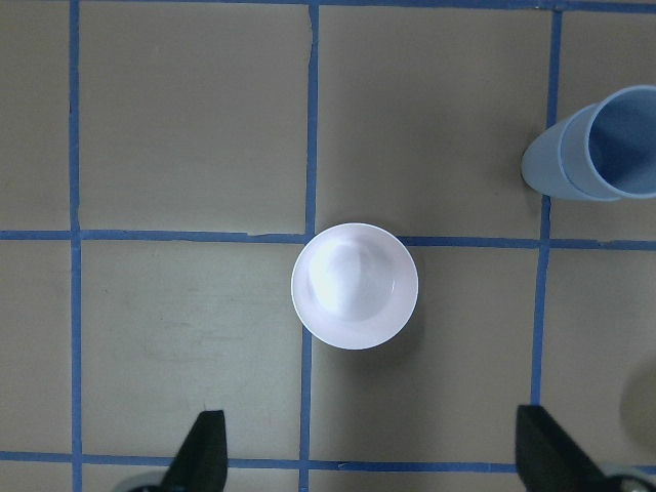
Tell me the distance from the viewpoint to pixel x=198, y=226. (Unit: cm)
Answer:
Close to 49 cm.
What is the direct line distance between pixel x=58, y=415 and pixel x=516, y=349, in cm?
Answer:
approx 48 cm
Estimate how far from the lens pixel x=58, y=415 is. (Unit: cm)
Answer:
50 cm.
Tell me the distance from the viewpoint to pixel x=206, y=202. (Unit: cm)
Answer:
It's about 49 cm away.
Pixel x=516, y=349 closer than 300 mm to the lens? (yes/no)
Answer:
No
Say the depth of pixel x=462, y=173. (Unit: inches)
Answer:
The depth is 19 in.
